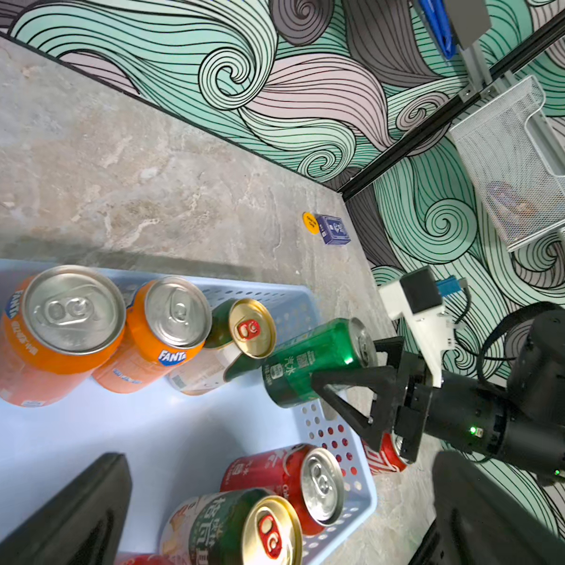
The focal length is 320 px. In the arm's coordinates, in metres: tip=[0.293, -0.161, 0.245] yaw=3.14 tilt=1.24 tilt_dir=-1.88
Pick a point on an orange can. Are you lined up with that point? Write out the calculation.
Orange can: at (58, 336)
Going straight down, the gripper lands at: (71, 515)
Error right in the picture: about -0.060 m
Error up in the picture: about 0.071 m
Picture right, in the arm's axes = (cos(yaw), sin(yaw)) = (cos(3.14), sin(3.14)) = (-1.000, 0.002)
Picture up, in the arm's axes = (-sin(yaw), cos(yaw)) = (-0.002, -1.000)
Move = error right * picture right + error up * picture up = -0.060 * (-1.000, 0.002) + 0.071 * (-0.002, -1.000) = (0.060, -0.071) m
New position = tip + move = (0.293, -0.161) + (0.060, -0.071) = (0.353, -0.232) m
Length of the move = sqrt(0.060^2 + (-0.071)^2) = 0.093 m
Lined up (within 0.02 m)? 0.093 >= 0.02, so no
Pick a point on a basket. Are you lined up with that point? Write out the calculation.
Basket: at (23, 450)
Going straight down, the gripper lands at: (71, 515)
Error right in the picture: about -0.045 m
Error up in the picture: about 0.035 m
Picture right, in the arm's axes = (cos(yaw), sin(yaw)) = (cos(3.14), sin(3.14)) = (-1.000, 0.002)
Picture up, in the arm's axes = (-sin(yaw), cos(yaw)) = (-0.002, -1.000)
Move = error right * picture right + error up * picture up = -0.045 * (-1.000, 0.002) + 0.035 * (-0.002, -1.000) = (0.045, -0.035) m
New position = tip + move = (0.293, -0.161) + (0.045, -0.035) = (0.338, -0.196) m
Length of the move = sqrt(0.045^2 + (-0.035)^2) = 0.057 m
Lined up (within 0.02 m)? 0.057 >= 0.02, so no
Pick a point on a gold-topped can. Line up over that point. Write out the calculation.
Gold-topped can: at (243, 328)
Going straight down, the gripper lands at: (71, 515)
Error right in the picture: about 0.065 m
Error up in the picture: about 0.124 m
Picture right, in the arm's axes = (cos(yaw), sin(yaw)) = (cos(3.14), sin(3.14)) = (-1.000, 0.002)
Picture up, in the arm's axes = (-sin(yaw), cos(yaw)) = (-0.002, -1.000)
Move = error right * picture right + error up * picture up = 0.065 * (-1.000, 0.002) + 0.124 * (-0.002, -1.000) = (-0.065, -0.124) m
New position = tip + move = (0.293, -0.161) + (-0.065, -0.124) = (0.228, -0.285) m
Length of the move = sqrt((-0.065)^2 + (-0.124)^2) = 0.140 m
Already lined up (within 0.02 m)? 0.140 >= 0.02, so no
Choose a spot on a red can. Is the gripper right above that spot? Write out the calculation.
Red can: at (300, 472)
Going straight down, the gripper lands at: (71, 515)
Error right in the picture: about 0.134 m
Error up in the picture: about 0.027 m
Picture right, in the arm's axes = (cos(yaw), sin(yaw)) = (cos(3.14), sin(3.14)) = (-1.000, 0.002)
Picture up, in the arm's axes = (-sin(yaw), cos(yaw)) = (-0.002, -1.000)
Move = error right * picture right + error up * picture up = 0.134 * (-1.000, 0.002) + 0.027 * (-0.002, -1.000) = (-0.134, -0.027) m
New position = tip + move = (0.293, -0.161) + (-0.134, -0.027) = (0.159, -0.188) m
Length of the move = sqrt((-0.134)^2 + (-0.027)^2) = 0.137 m
Lined up (within 0.02 m)? 0.137 >= 0.02, so no
